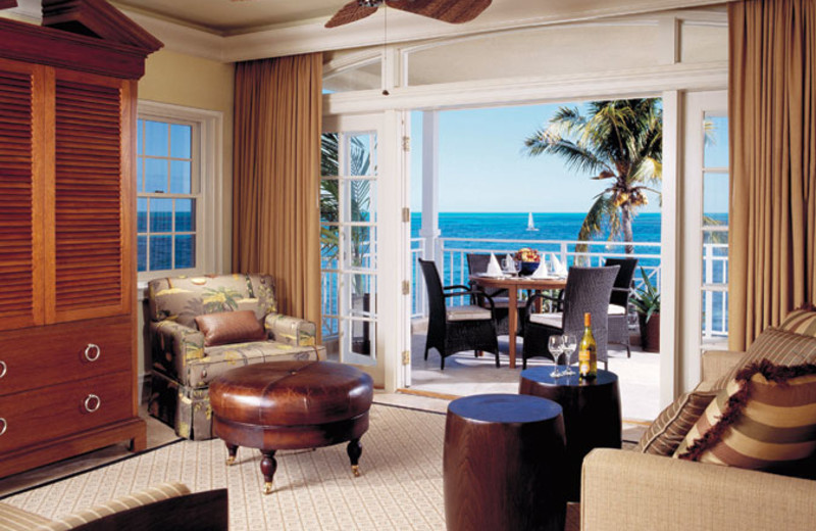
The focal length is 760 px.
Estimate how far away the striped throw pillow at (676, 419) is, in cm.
217.6
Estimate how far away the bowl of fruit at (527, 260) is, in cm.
665.6
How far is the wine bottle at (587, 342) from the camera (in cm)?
346.3
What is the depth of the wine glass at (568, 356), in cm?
345.7
